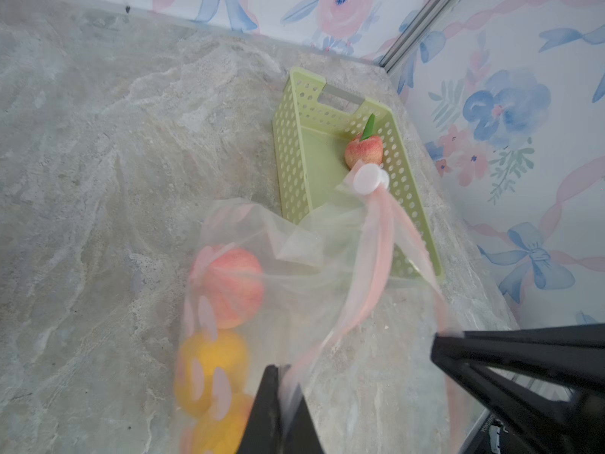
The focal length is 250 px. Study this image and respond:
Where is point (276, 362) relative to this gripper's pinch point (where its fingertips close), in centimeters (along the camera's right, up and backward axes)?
(-0.9, -3.0, -6.8)

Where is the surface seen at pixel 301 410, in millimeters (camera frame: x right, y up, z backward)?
(-1, -48, -70)

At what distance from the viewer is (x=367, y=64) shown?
26.58 inches

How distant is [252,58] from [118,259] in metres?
0.391

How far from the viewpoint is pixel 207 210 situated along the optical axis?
306mm

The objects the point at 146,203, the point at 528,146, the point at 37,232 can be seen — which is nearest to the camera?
the point at 37,232

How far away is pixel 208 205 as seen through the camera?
0.310m

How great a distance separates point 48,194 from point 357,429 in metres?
0.416

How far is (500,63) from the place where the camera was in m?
0.586

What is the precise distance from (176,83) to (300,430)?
41.3 cm

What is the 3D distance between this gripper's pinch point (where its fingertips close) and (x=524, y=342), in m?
0.125

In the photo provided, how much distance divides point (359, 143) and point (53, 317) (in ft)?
1.461

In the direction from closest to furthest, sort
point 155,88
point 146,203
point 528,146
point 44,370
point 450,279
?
1. point 44,370
2. point 146,203
3. point 155,88
4. point 450,279
5. point 528,146

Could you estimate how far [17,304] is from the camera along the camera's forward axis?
0.624 ft

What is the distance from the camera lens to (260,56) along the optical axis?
46.8cm

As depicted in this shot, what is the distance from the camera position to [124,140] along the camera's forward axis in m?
0.283

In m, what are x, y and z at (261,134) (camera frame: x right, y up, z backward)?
(-0.068, 0.136, -0.399)

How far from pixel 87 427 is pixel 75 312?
8.8 cm

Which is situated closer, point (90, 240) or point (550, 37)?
point (90, 240)

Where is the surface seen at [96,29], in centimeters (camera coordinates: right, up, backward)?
(-27.0, 24.2, -31.3)

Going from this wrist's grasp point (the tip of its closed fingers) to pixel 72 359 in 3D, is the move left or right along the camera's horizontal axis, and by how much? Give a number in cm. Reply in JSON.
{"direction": "left", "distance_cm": 18.7}

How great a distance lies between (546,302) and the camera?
596 millimetres

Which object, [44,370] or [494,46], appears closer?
[44,370]

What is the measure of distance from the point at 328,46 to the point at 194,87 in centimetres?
39.5

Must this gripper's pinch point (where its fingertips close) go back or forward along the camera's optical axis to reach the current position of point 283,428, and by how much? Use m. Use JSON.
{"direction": "back", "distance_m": 0.026}

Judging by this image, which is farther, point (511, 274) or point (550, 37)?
point (511, 274)

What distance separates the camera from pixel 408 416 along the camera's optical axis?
35.8cm
